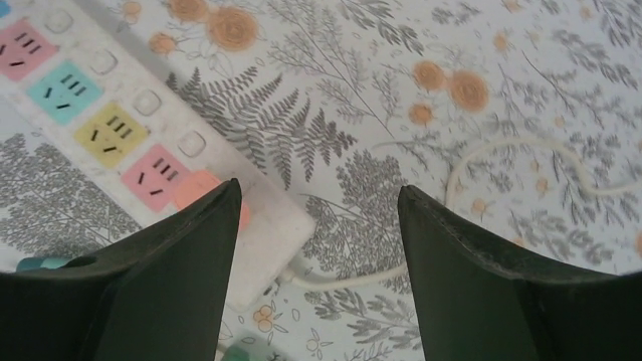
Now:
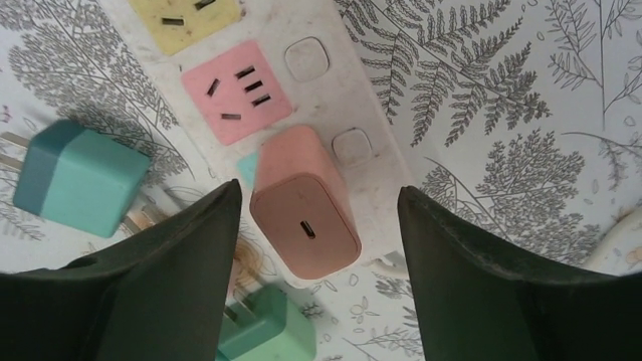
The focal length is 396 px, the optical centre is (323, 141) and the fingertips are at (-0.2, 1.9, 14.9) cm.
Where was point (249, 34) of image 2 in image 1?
[155, 141]
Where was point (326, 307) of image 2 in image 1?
[285, 353]
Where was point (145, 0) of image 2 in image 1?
[92, 143]
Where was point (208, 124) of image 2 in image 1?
[143, 201]
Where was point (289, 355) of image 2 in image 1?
out of view
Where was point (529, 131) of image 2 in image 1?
[352, 153]
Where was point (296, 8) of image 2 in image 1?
[177, 120]
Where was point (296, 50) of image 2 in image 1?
[184, 140]
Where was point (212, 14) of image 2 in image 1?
[132, 138]
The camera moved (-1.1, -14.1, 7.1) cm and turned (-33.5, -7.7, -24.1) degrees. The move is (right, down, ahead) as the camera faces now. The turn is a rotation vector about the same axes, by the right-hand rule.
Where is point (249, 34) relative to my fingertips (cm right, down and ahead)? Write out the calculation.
Match in image 1: (155, 141)
Lens distortion: small
Corrected for the turn = (155, 141) rotated by (33.5, 7.7, 24.1) degrees = (254, -186)
Shift in y = -186 - 34 = -220 px
Pixels from centre = -186 - 141 = -327 px
Depth = (focal length * move down - pixels from centre * move ahead) / shift = (396 * (-14.1) - (-327) * 7.1) / (-220) = (-5583.6 - (-2321.7)) / (-220) = -3261.9 / (-220) = 14.8 cm
Right of the camera = (x - centre x) * depth / focal length = (249 - 323) * 14.8 / 396 = -2.8 cm
Down from the camera = (y - centre y) * depth / focal length = (34 - 141) * 14.8 / 396 = -4.0 cm
From the fingertips = (right, down, depth) - fingertips = (-2.8, -4.0, 14.8) - (-0.2, 1.9, 14.9) = (-2.6, -5.9, -0.1) cm
Between the fingers? no
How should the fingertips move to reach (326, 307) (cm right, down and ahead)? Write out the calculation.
Match in image 1: (285, 353)
Lens distortion: small
Corrected for the turn = (285, 353) rotated by (33.5, 7.7, 24.1) degrees = (312, 90)
Shift in y = 90 - 307 = -217 px
Pixels from centre = 90 - 141 = -51 px
Depth = (focal length * move down - pixels from centre * move ahead) / shift = (396 * (-14.1) - (-51) * 7.1) / (-217) = (-5583.6 - (-362.1)) / (-217) = -5221.5 / (-217) = 24.1 cm
Right of the camera = (x - centre x) * depth / focal length = (326 - 323) * 24.1 / 396 = 0.2 cm
Down from the camera = (y - centre y) * depth / focal length = (307 - 141) * 24.1 / 396 = 10.1 cm
From the fingertips = (right, down, depth) - fingertips = (0.2, 10.1, 24.1) - (-0.2, 1.9, 14.9) = (0.4, 8.2, 9.2) cm
Between the fingers? no
